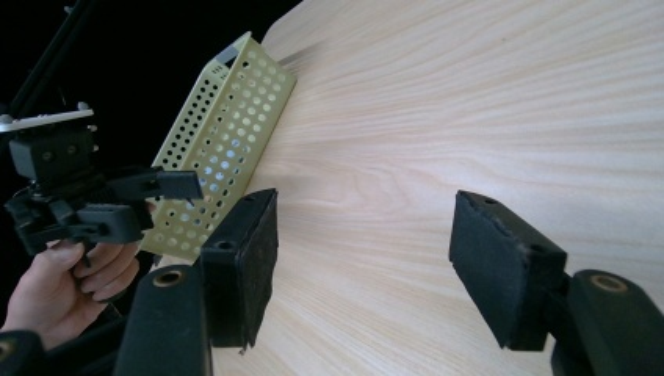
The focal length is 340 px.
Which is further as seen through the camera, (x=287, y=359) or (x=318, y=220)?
(x=318, y=220)

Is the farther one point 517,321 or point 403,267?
point 403,267

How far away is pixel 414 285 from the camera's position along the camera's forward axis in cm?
18.8

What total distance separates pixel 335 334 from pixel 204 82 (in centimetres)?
49.7

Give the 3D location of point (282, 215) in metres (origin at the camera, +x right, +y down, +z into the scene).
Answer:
(-0.047, 0.027, 0.332)

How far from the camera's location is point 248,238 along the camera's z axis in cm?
7.4

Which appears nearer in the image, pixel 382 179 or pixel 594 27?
pixel 594 27

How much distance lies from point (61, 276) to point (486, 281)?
1.003 ft

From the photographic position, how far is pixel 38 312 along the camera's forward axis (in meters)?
0.26

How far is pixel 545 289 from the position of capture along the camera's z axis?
0.07 metres

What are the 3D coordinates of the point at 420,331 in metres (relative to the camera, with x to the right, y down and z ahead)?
(0.046, 0.074, 0.174)

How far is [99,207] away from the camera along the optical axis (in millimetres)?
211

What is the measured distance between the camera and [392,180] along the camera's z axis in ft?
0.78

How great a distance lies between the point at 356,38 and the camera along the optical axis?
1.241 ft

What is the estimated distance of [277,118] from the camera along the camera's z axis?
446 millimetres

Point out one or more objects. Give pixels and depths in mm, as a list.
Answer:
- basket [227, 132]: 406 mm

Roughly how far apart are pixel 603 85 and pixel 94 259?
0.35m

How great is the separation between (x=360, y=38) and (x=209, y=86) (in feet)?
1.04
